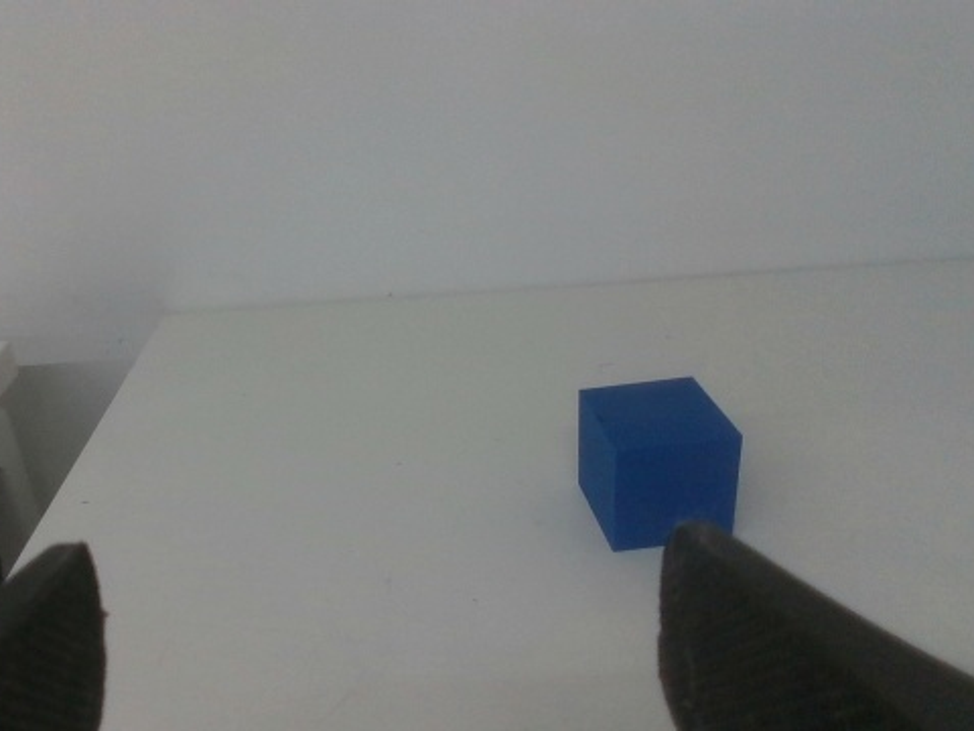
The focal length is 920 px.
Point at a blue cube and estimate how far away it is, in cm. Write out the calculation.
Pixel: (658, 435)
Edge pixels: (580, 472), (739, 454)
Size in the image = √((739 − 580)² + (472 − 454)²) = 160 px
Real size ≈ 6.8 cm
Distance from the camera = focal length × real size / size in the image = 920 × 6.8 / 160 = 39.1 cm
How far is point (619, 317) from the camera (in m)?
0.587
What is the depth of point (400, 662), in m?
0.344
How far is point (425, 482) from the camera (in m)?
0.447
